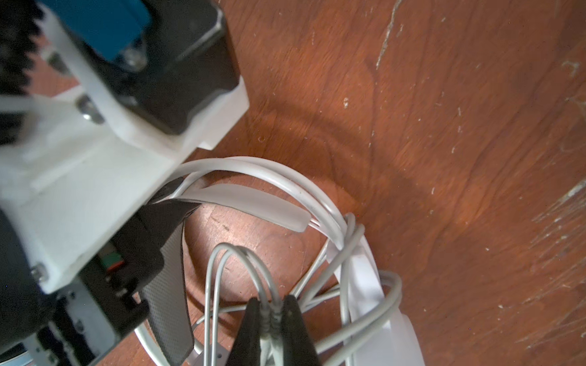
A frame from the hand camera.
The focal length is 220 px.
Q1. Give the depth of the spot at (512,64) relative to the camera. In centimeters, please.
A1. 13.9 cm

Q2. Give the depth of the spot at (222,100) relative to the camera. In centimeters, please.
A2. 7.2 cm

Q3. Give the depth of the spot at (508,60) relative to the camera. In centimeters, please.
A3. 13.8 cm

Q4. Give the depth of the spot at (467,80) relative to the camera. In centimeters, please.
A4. 14.2 cm

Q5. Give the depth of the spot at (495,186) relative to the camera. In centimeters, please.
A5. 15.4 cm

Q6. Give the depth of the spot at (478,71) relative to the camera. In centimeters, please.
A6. 14.1 cm

